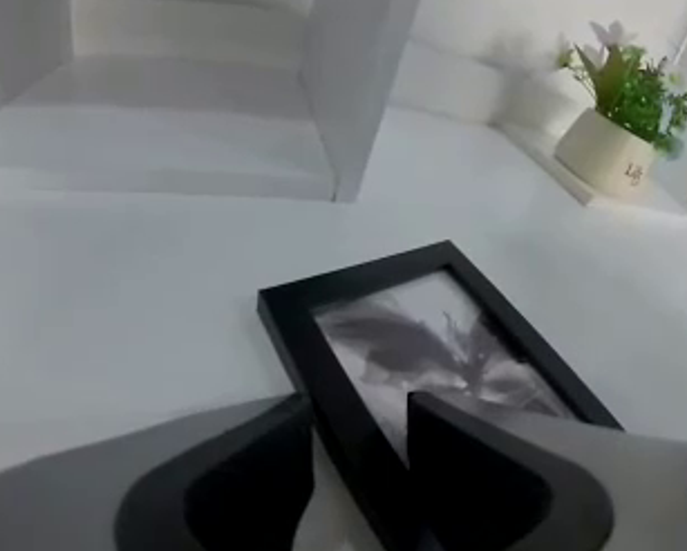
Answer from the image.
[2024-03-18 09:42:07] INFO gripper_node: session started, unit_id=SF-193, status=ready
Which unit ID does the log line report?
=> The log line reports unit ID SF-193.
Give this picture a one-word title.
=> Frame
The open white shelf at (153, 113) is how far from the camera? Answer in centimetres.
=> approximately 22.0 centimetres
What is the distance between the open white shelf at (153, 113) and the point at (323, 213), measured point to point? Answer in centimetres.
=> approximately 15.7 centimetres
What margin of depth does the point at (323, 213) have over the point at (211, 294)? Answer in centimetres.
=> approximately 5.8 centimetres
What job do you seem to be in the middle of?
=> Picking up a picture frame
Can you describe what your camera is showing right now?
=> A black picture frame holding a grey, leafy-looking print lies on a white surface, with the two dark-tipped gripper jaws reaching over its near side. Behind it is a white, open, box-like unit on the left, and a pale pot of green plants and flowers sits in the upper right.
